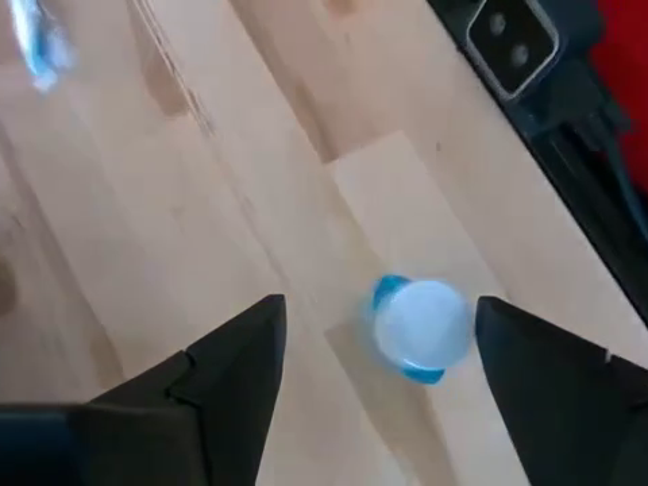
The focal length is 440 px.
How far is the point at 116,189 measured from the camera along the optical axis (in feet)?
0.698

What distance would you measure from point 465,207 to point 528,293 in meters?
0.052

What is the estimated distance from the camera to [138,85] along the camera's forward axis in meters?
0.226

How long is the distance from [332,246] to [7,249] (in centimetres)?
14.9

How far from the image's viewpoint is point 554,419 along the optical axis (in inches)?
2.84

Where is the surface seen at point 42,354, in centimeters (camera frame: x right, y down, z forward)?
(-12.3, 4.9, 19.4)

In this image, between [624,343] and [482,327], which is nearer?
[482,327]

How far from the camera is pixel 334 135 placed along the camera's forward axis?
0.733 ft

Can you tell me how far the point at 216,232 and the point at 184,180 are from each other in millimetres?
31

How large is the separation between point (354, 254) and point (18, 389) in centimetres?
15.7

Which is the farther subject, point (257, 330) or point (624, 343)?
point (624, 343)

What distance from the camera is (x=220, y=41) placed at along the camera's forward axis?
23.4cm

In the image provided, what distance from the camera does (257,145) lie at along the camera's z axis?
221mm

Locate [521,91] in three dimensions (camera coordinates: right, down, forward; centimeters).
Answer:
(9.5, -7.3, 20.5)

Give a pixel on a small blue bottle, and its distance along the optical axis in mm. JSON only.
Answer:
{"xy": [421, 328], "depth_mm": 119}

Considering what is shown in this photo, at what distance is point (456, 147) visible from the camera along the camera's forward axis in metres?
0.225

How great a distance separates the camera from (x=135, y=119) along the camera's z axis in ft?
0.726

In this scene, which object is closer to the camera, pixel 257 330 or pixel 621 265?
pixel 257 330
